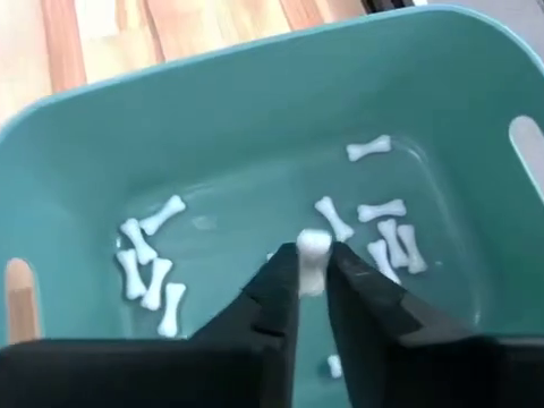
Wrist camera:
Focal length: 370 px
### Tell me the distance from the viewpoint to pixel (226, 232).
19.1 centimeters.

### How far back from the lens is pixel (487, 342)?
3.8 centimeters.

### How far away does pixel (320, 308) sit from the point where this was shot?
17.8 centimeters.

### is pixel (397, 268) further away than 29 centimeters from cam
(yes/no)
No.

